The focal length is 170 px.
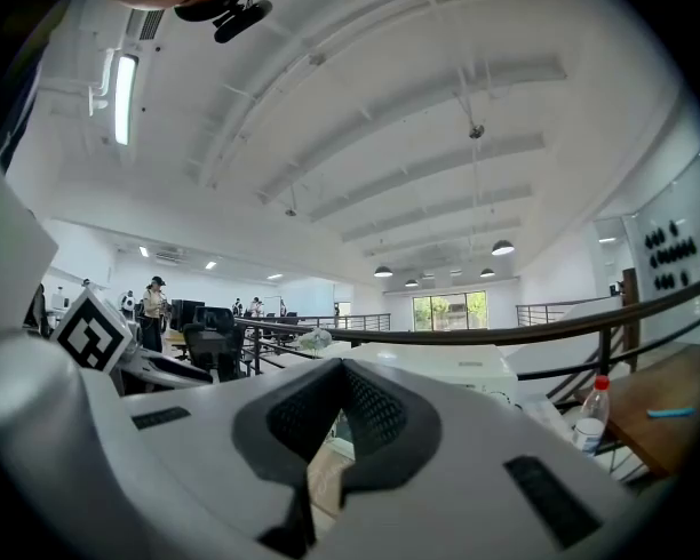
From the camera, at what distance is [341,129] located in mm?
2010

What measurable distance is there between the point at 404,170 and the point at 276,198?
2.710m

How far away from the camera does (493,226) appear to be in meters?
3.995

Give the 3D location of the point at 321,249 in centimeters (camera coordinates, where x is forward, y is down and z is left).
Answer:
(517.3, -92.9, 85.7)

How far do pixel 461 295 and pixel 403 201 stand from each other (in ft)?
13.321

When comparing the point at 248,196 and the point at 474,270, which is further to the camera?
the point at 474,270

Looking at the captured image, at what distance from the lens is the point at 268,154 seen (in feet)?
7.560

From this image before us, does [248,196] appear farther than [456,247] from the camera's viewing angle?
No

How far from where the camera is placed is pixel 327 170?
9.466ft

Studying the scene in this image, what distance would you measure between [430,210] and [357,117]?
117.98 inches

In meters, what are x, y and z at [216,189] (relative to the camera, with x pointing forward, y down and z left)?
(2.708, -1.843, 2.702)

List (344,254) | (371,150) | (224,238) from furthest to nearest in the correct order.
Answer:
(344,254) > (224,238) > (371,150)

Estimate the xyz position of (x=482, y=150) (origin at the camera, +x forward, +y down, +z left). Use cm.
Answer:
(212.0, -223.3, -231.0)

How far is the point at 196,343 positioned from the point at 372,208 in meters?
4.271

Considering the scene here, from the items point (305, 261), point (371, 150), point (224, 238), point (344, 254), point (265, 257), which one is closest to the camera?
point (371, 150)

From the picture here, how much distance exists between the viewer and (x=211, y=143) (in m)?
1.654

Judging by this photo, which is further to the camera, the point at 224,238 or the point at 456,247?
the point at 456,247

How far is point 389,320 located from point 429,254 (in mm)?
2906

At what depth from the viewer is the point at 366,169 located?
291.0 centimetres

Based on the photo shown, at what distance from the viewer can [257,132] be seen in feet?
5.517

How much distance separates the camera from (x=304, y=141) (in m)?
2.157

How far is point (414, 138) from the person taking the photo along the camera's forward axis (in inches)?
85.30

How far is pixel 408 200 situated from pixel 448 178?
1.052m
